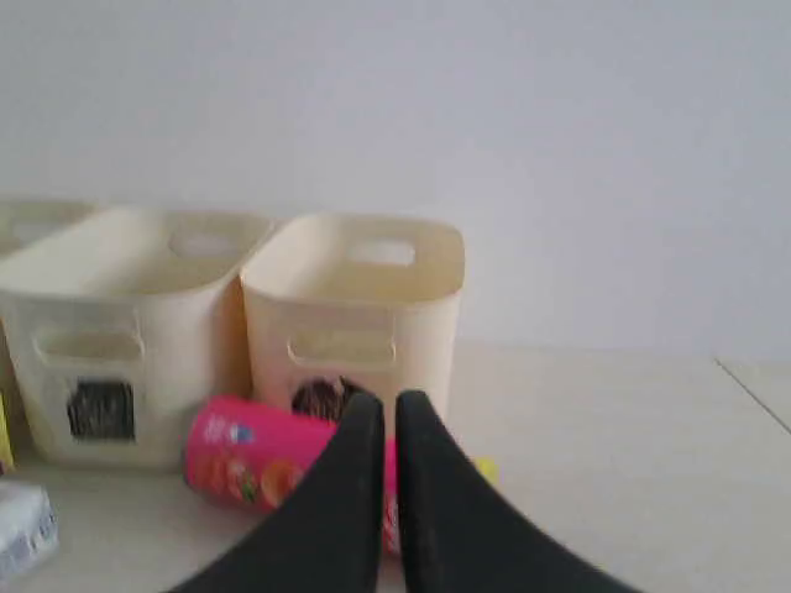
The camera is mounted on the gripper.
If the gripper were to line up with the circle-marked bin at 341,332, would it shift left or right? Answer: left
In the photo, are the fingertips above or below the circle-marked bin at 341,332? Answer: below
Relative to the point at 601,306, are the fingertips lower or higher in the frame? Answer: lower
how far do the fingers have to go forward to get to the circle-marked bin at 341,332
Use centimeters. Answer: 28.9
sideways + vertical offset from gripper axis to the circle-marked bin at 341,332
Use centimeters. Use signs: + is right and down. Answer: -3.3, 12.1
